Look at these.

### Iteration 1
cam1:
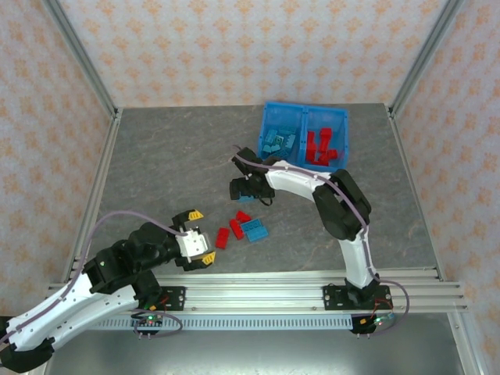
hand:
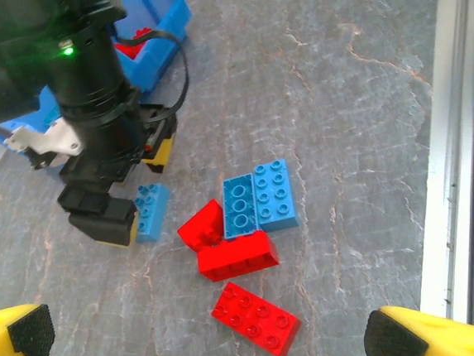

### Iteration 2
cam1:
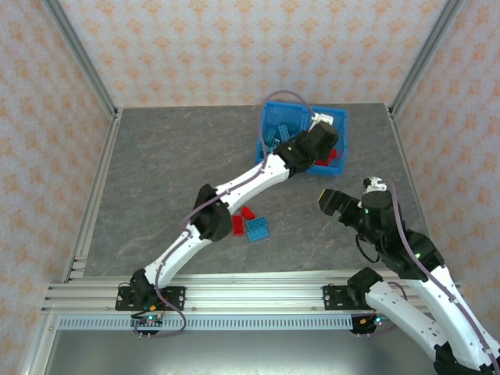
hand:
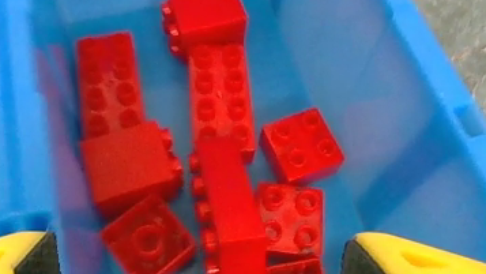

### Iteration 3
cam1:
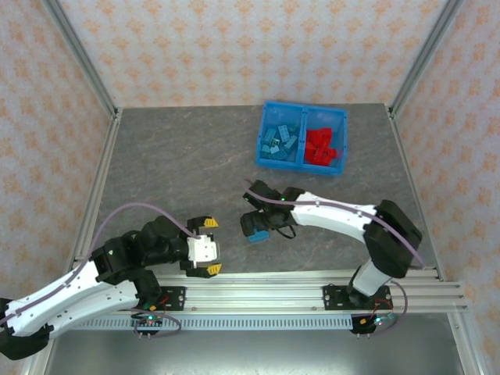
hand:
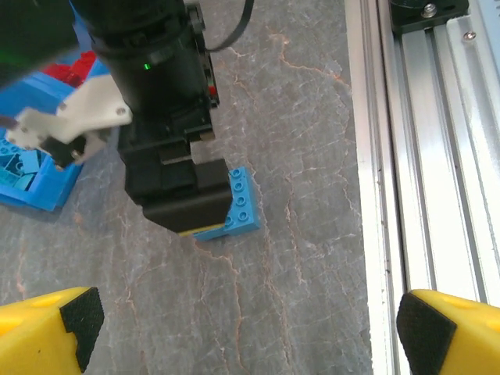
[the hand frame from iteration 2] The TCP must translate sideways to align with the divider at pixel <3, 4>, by 7.5 centimetres to the left.
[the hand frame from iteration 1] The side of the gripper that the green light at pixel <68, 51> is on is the left.
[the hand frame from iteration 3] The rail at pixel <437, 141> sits 26.0 centimetres from the gripper's fingertips.
